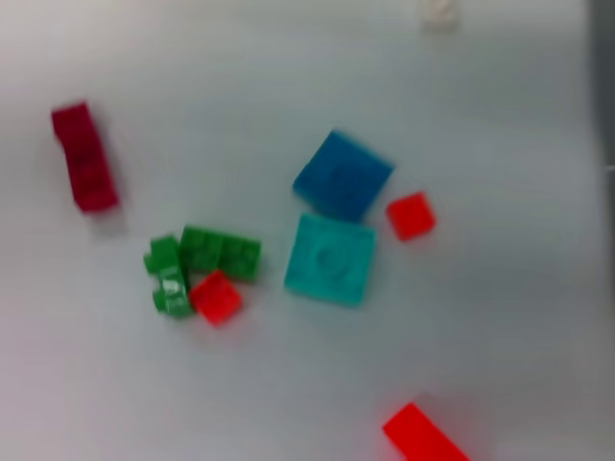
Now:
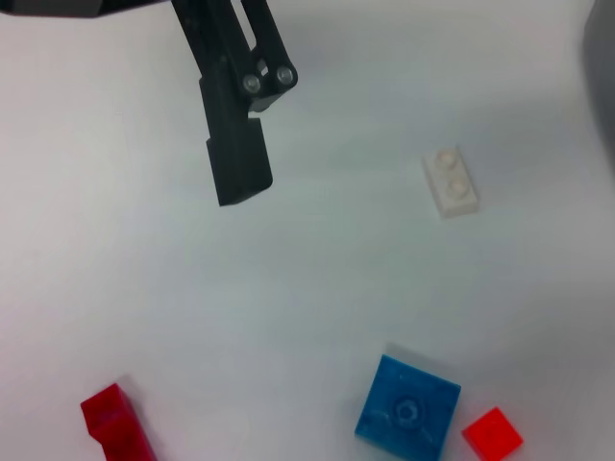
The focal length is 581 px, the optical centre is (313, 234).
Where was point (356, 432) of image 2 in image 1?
[295, 186]
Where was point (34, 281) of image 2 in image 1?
out of view
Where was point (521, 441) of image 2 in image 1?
[434, 222]
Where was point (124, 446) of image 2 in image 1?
[85, 155]
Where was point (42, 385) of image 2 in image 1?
[17, 94]
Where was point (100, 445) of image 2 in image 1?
[63, 151]
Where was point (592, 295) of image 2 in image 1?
[534, 122]
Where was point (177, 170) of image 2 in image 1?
out of view
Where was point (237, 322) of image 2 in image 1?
[207, 79]
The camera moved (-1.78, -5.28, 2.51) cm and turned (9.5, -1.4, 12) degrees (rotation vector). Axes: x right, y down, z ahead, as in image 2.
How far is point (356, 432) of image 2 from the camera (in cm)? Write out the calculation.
Match in image 1: (295, 186)
Lens distortion: small
Corrected for the turn = (295, 186) rotated by (-9.5, 1.4, -12) degrees = (310, 285)
Shift in y = 285 − 432 = -147 px
Pixels from centre = 285 − 234 = 51 px
Depth = (focal length × move down − pixels from centre × move ahead) ÷ shift = (581 × (-5.28) − 51 × 2.51) ÷ (-147) = (-3067.68 − 128.01) ÷ (-147) = -3195.69 ÷ (-147) = 21.7 cm
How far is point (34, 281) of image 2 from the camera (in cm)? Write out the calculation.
Match in image 1: out of view, so can't triangulate
Estimated depth ≈ 26.2 cm
